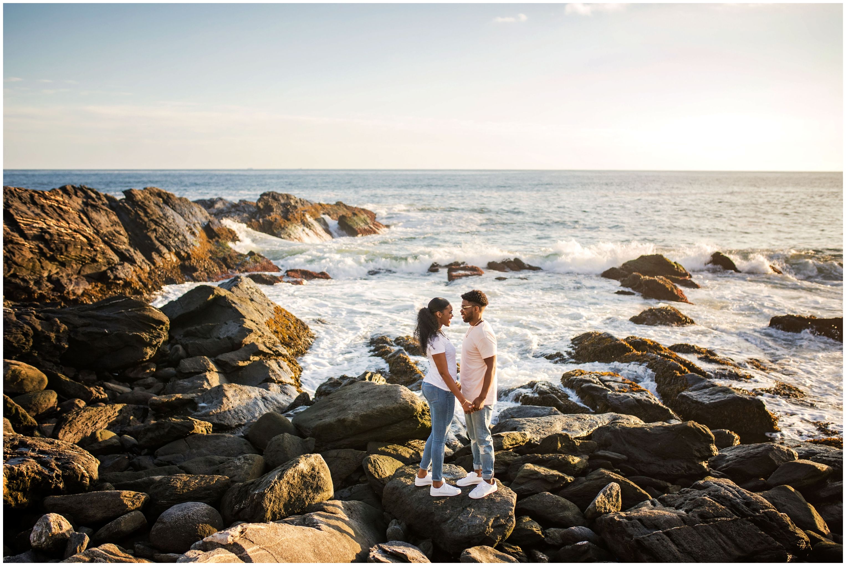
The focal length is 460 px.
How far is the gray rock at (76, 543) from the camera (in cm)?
410.9
